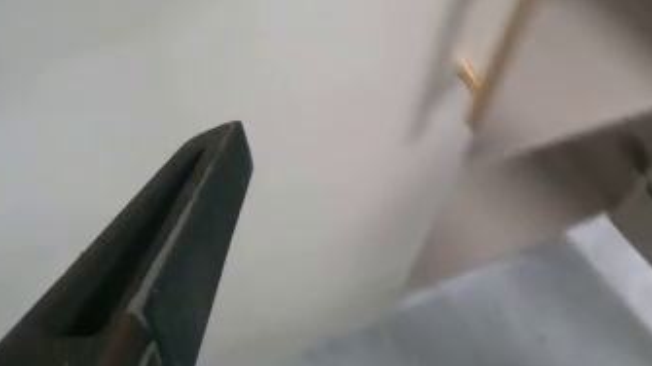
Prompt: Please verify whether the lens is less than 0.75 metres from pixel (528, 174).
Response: no

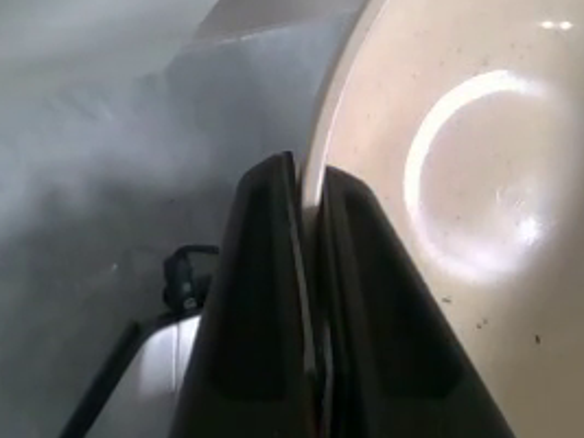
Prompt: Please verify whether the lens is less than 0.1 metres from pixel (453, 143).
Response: no

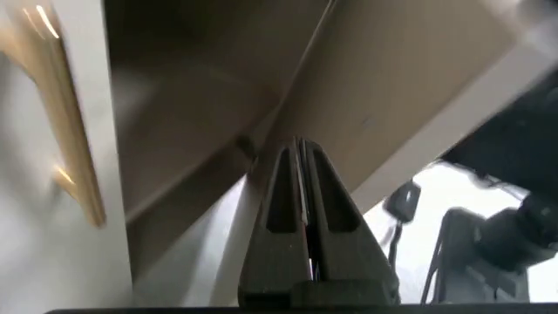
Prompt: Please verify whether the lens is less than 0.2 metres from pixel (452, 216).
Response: no

